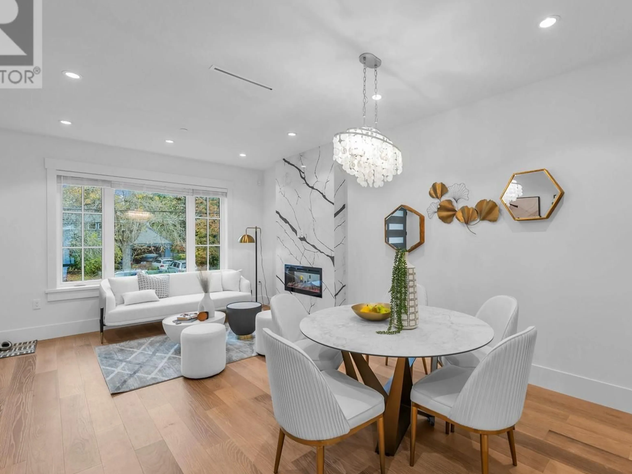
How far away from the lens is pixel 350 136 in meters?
2.22

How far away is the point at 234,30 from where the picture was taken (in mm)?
2065

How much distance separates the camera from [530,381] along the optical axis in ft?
8.74

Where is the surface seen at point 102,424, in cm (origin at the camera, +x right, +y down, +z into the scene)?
(-146, 130, 230)

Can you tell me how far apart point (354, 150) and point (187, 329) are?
7.56 feet

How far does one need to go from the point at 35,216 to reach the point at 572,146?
5.89 meters

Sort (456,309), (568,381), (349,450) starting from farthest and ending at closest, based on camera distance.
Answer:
(456,309), (568,381), (349,450)

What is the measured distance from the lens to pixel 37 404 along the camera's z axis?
2.62m

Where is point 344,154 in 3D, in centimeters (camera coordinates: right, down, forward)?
(21, -58, 224)

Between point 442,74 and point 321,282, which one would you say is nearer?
point 442,74

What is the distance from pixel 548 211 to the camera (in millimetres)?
2452

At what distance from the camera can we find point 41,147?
4345 mm

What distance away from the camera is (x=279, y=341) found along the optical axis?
1.39 meters

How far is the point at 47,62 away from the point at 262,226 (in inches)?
157

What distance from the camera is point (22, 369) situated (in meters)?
3.35

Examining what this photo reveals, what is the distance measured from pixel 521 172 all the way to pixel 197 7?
8.77ft

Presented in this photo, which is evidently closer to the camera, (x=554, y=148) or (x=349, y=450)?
(x=349, y=450)

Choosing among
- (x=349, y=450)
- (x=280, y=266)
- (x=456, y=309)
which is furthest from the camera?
(x=280, y=266)

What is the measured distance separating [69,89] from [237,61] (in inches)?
66.1

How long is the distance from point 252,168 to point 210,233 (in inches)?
56.7

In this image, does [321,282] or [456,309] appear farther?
[321,282]

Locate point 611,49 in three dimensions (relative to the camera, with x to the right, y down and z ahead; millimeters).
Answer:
(2090, -1318, 2078)

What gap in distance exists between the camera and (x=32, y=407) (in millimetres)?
2573
